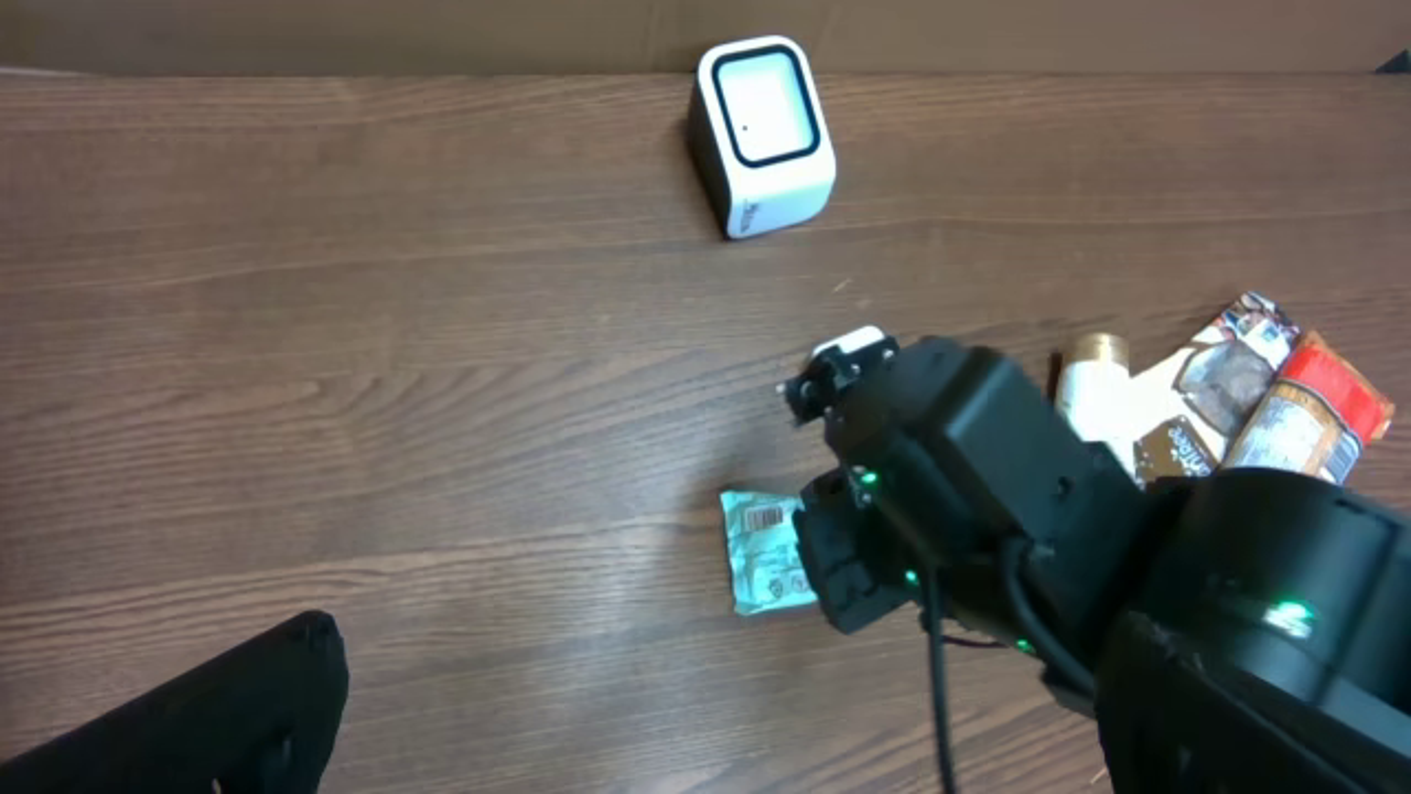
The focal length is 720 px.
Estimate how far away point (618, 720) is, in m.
0.458
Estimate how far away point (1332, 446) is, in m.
0.558
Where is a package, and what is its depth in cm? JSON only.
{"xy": [761, 539], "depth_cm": 48.2}
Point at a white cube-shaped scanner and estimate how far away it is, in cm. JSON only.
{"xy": [757, 131], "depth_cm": 52.6}
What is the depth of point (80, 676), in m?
0.415
